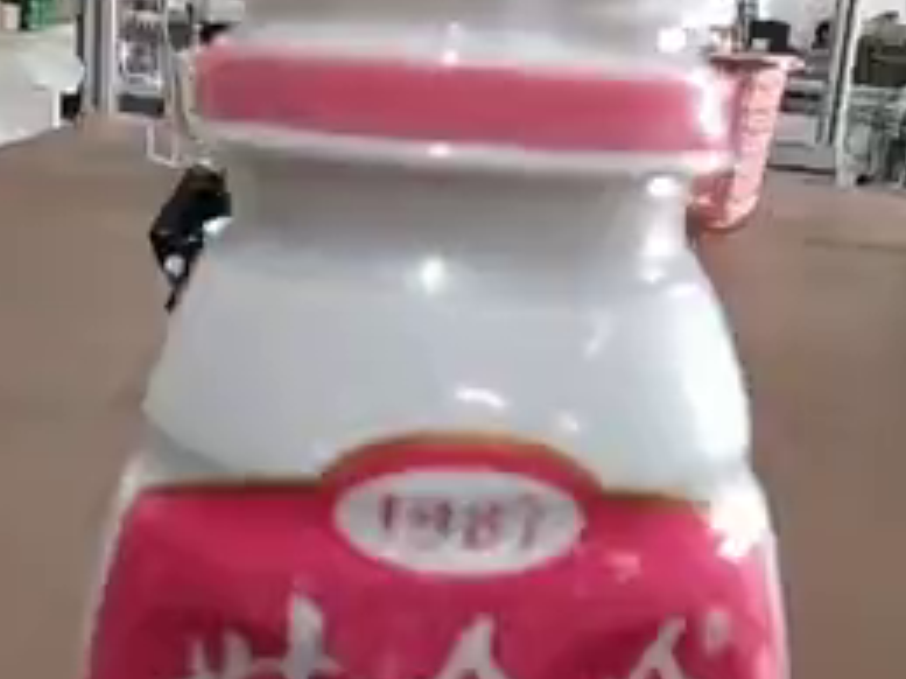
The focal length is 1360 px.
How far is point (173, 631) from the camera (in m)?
0.08
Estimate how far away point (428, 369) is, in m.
0.08
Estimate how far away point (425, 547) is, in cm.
8.0
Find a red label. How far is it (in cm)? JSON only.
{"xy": [442, 673], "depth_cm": 7.9}
